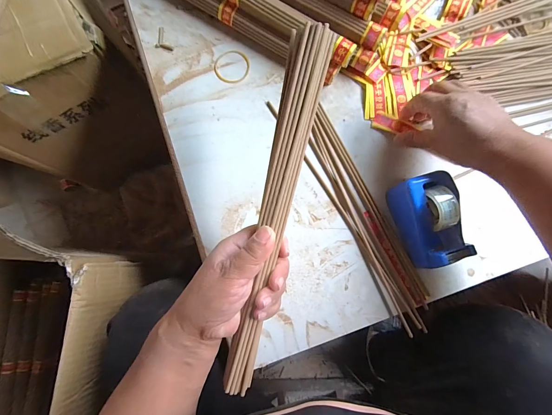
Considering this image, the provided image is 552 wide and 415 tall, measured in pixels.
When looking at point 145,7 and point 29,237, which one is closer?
point 145,7

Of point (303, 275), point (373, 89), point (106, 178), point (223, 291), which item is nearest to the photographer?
point (223, 291)

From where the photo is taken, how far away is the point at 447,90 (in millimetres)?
296

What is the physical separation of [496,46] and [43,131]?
0.705 m

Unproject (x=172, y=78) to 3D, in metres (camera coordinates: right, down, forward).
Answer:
(-0.131, -0.163, 0.358)

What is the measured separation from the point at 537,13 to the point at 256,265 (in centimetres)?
51.8

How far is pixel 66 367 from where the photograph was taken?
0.322m

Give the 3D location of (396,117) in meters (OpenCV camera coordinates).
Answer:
(0.151, -0.113, 0.355)

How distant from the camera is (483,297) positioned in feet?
2.419

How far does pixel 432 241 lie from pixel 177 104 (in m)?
0.337

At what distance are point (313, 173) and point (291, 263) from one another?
11.1 centimetres

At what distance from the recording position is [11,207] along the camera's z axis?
29.47 inches

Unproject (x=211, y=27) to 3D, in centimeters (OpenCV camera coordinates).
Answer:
(-8.5, -23.4, 36.8)

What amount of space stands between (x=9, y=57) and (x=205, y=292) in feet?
1.436

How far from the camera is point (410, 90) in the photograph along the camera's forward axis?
14.31 inches

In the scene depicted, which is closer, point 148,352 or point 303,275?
point 148,352

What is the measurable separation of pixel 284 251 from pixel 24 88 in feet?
1.483

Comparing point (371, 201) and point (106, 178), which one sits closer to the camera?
point (371, 201)

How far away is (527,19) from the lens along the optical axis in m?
0.385

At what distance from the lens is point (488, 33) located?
1.248ft

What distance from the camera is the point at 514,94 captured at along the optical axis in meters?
0.360

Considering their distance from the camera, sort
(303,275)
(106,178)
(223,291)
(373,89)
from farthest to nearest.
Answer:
(106,178) → (373,89) → (303,275) → (223,291)

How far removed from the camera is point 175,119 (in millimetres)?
350
